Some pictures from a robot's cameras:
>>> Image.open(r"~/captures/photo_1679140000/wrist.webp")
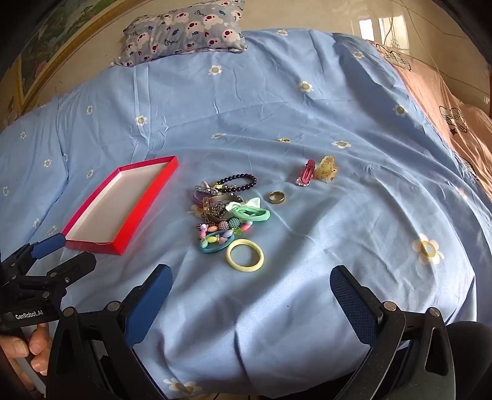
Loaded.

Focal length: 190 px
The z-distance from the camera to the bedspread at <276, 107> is 20.9 inches.
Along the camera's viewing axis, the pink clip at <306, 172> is 11.9 inches out.
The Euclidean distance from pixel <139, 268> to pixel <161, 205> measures 5.7 inches.
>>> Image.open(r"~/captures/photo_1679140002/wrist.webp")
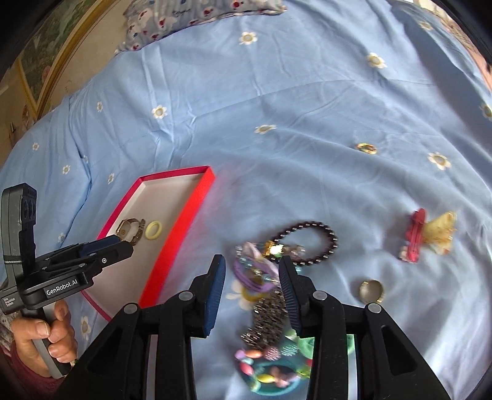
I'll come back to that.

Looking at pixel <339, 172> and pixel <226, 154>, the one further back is pixel <226, 154>.
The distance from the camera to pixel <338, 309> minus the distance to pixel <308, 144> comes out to -8.3 inches.
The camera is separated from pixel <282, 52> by 13.4 inches.
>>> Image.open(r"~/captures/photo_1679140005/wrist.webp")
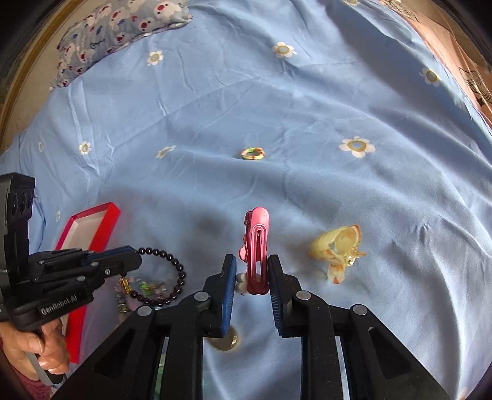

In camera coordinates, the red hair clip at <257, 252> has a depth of 4.8 inches.
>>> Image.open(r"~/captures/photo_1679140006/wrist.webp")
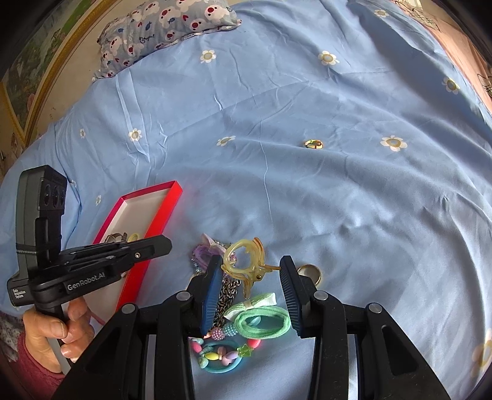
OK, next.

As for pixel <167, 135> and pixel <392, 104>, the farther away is pixel <167, 135>.
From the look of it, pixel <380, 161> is 7.6 inches from the camera.
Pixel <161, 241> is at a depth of 6.8 inches.
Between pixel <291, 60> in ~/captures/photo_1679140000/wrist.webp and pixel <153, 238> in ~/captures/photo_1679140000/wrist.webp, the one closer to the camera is pixel <153, 238> in ~/captures/photo_1679140000/wrist.webp.
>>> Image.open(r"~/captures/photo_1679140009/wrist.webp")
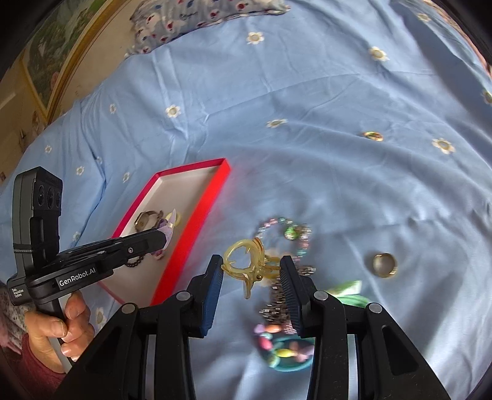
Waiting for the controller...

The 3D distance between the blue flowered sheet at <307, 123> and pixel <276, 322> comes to 13.3 inches.
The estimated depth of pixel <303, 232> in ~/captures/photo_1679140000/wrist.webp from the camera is 8.0 inches.
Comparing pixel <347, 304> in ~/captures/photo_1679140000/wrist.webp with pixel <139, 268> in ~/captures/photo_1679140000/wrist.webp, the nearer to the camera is pixel <347, 304> in ~/captures/photo_1679140000/wrist.webp.
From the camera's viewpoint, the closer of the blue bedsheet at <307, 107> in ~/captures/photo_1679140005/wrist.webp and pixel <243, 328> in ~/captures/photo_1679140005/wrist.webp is pixel <243, 328> in ~/captures/photo_1679140005/wrist.webp.
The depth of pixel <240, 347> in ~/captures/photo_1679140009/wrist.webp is 5.2 inches.
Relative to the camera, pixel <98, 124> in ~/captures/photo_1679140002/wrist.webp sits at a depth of 20.0 inches.
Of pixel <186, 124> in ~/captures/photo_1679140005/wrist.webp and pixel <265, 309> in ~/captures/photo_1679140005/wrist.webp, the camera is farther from pixel <186, 124> in ~/captures/photo_1679140005/wrist.webp.
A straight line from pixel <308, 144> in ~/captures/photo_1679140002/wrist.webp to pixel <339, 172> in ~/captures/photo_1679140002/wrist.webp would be 3.2 inches long.
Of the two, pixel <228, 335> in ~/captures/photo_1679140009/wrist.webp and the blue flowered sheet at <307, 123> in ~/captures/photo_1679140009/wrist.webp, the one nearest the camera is pixel <228, 335> in ~/captures/photo_1679140009/wrist.webp.
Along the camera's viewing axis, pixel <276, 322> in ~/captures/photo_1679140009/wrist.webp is 5.5 inches out.
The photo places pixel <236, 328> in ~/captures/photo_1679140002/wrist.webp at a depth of 5.9 inches.
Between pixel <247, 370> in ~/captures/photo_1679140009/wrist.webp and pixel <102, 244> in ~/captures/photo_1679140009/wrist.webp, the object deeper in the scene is pixel <102, 244> in ~/captures/photo_1679140009/wrist.webp.
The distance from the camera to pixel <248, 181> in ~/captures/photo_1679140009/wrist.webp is 11.5 inches.
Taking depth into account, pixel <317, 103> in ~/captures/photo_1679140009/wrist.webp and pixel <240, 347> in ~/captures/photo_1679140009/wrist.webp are 17.2 inches apart.
